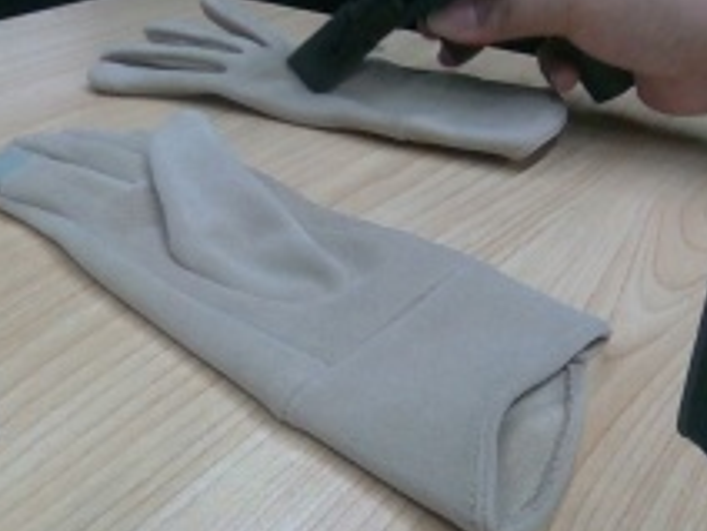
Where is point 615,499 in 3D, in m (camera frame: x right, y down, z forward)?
(0.058, 0.052, 0.169)

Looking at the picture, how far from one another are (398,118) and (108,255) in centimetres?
14.8

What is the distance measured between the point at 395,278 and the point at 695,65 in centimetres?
15.0

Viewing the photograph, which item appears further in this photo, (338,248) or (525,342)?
(338,248)

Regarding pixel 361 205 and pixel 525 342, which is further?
pixel 361 205

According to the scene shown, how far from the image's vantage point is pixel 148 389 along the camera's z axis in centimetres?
19.0

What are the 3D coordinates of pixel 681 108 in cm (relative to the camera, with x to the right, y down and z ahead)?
(13.2, -6.4, 31.1)

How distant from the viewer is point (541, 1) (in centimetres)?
29.7

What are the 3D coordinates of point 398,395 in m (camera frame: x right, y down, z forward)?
(0.011, 0.034, 0.193)

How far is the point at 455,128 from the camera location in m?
0.317

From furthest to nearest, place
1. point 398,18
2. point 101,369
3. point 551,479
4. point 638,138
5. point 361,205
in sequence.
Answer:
point 638,138 > point 398,18 > point 361,205 > point 101,369 > point 551,479

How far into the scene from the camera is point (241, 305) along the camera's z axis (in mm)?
223

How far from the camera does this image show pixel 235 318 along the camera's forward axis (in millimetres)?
217

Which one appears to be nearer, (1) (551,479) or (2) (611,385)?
(1) (551,479)

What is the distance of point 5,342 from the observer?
0.202 meters

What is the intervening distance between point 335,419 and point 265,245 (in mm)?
83

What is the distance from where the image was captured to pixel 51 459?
0.167m

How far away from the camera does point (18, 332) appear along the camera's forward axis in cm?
20.6

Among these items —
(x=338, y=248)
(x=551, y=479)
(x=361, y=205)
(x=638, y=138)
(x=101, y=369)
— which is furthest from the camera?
(x=638, y=138)

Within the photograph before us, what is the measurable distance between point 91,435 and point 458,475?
0.294 feet

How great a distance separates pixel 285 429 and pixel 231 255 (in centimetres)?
8.1

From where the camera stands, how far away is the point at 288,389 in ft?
0.633

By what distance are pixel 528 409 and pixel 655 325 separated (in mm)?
57
